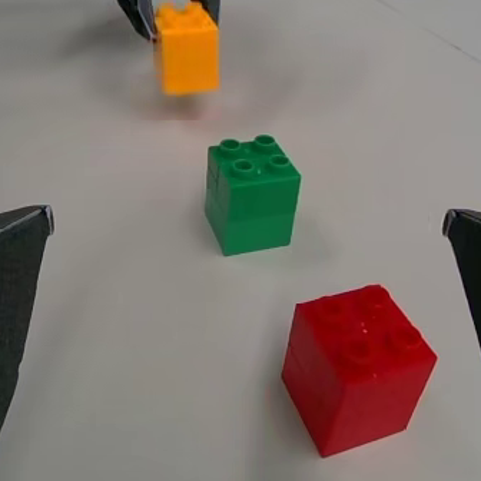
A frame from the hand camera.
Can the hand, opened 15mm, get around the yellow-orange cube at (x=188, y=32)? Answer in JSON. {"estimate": false}
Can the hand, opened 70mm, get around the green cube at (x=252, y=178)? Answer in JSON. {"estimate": true}
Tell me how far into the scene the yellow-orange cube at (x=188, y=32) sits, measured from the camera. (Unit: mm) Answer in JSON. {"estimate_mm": 285}
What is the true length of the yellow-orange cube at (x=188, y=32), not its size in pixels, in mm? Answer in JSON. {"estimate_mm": 46}
